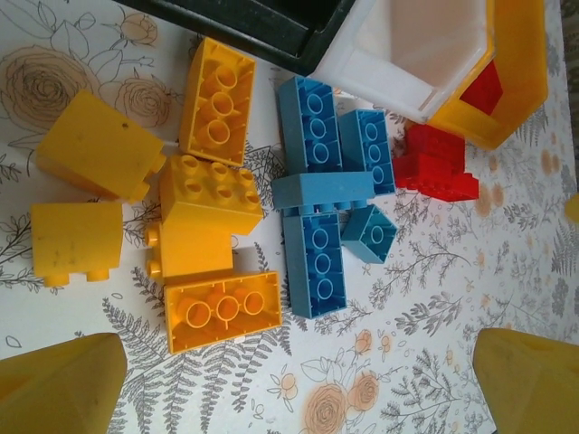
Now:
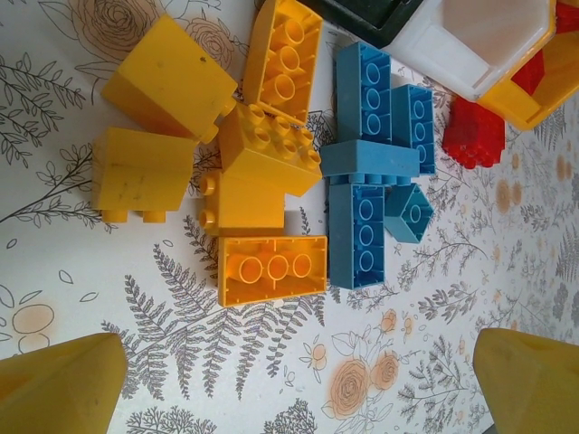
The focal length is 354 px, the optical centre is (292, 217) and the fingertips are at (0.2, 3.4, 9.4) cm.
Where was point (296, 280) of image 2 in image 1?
[249, 318]
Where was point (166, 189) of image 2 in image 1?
[100, 250]
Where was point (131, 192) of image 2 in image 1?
[64, 258]
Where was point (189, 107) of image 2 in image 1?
[114, 172]
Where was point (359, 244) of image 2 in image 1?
[316, 273]
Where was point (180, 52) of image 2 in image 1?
[100, 123]
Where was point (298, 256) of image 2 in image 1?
[248, 294]
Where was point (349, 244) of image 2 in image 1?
[304, 275]
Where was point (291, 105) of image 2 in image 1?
[230, 147]
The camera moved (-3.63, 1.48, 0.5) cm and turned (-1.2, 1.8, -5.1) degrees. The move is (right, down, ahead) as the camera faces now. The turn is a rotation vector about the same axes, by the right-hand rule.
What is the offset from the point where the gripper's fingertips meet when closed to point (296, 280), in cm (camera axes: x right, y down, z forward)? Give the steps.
In image 1: (249, 318)
Lens distortion: small
Without the rotation = (249, 318) rotated by (1.2, -1.8, 5.1) degrees = (229, 306)
Parallax in x = 229 - 296 = -67 px
Pixels from centre = 229 - 292 = -63 px
Depth = (focal length · move right - pixels from centre · move ahead) / parallax = (354 · (-3.63) - (-63) · 0.5) / (-67) = (-1285.02 - (-31.5)) / (-67) = -1253.52 / (-67) = 18.7 cm
Right of the camera = (x - centre x) · depth / focal length = (296 - 292) · 18.7 / 354 = 0.2 cm
Down from the camera = (y - centre y) · depth / focal length = (280 - 217) · 18.7 / 354 = 3.3 cm
From the fingertips = (right, down, depth) - fingertips = (0.2, 3.3, 18.7) - (0.2, 3.4, 9.4) = (0.0, -0.1, 9.3) cm
Would the fingertips close on that exact spot? no
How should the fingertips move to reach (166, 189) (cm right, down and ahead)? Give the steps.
In image 1: (100, 250)
Lens distortion: small
Without the rotation = (100, 250) rotated by (1.2, -1.8, 5.1) degrees = (84, 225)
Parallax in x = 84 - 166 = -82 px
Pixels from centre = 84 - 292 = -208 px
Depth = (focal length · move right - pixels from centre · move ahead) / parallax = (354 · (-3.63) - (-208) · 0.5) / (-82) = (-1285.02 - (-104)) / (-82) = -1181.02 / (-82) = 14.4 cm
Right of the camera = (x - centre x) · depth / focal length = (166 - 292) · 14.4 / 354 = -5.1 cm
Down from the camera = (y - centre y) · depth / focal length = (189 - 217) · 14.4 / 354 = -1.1 cm
From the fingertips = (right, down, depth) - fingertips = (-5.1, -1.1, 14.4) - (0.2, 3.4, 9.4) = (-5.3, -4.5, 5.0) cm
Would the fingertips close on that exact spot? no
